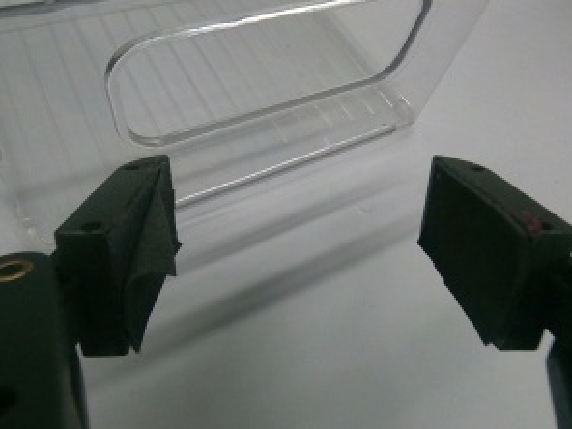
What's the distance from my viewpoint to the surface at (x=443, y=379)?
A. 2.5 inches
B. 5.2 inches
B. 5.2 inches
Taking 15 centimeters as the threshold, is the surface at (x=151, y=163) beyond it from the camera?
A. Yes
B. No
B. No
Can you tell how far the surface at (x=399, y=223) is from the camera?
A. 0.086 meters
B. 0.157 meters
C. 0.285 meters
B. 0.157 meters
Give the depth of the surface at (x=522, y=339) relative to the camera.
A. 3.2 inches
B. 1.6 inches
A. 3.2 inches
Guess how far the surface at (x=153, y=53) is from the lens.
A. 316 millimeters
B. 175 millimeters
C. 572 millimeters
B. 175 millimeters
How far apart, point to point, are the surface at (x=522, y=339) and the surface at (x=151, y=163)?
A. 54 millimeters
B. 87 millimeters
B. 87 millimeters
